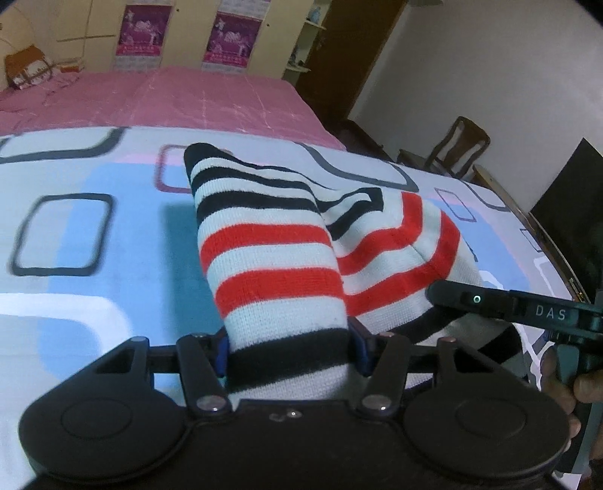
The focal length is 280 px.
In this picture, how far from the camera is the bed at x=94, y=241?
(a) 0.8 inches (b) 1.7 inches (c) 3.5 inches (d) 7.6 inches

d

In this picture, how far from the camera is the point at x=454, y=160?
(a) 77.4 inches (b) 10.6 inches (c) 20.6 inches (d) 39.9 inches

a

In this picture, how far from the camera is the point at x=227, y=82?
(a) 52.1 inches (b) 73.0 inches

a

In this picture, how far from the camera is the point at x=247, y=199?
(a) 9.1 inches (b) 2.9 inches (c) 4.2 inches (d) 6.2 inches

d

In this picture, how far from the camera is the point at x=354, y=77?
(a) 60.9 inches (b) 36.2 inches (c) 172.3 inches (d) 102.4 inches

d

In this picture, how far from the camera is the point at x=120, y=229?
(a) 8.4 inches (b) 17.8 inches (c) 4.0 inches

a

